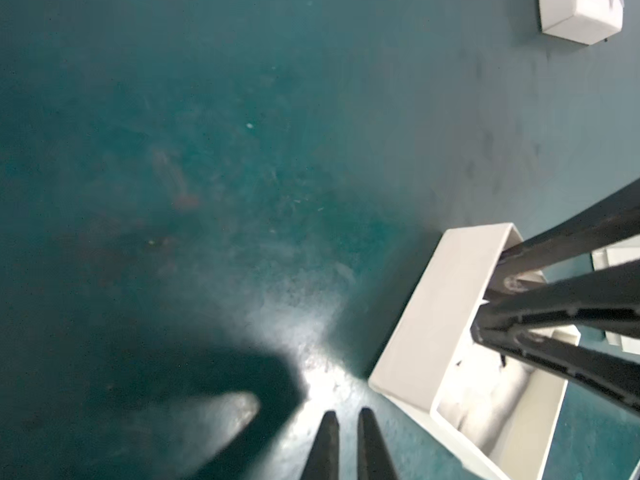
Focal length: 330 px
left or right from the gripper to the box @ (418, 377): right
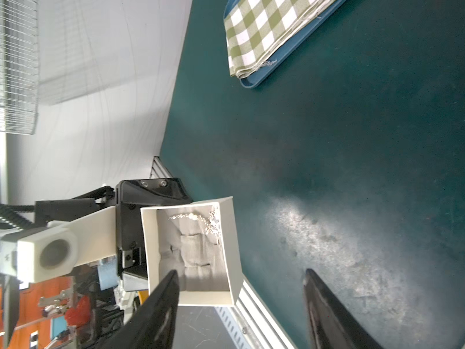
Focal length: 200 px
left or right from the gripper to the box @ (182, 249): left
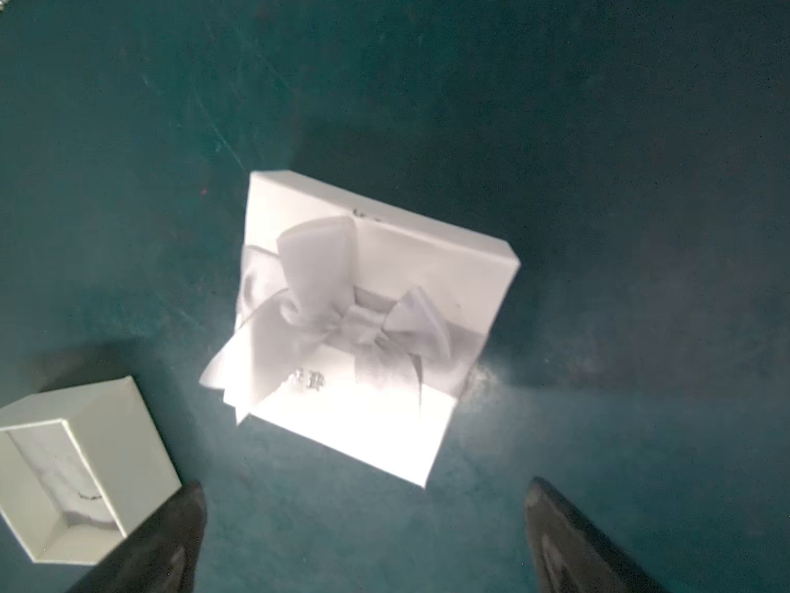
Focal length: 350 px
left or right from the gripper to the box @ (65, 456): left
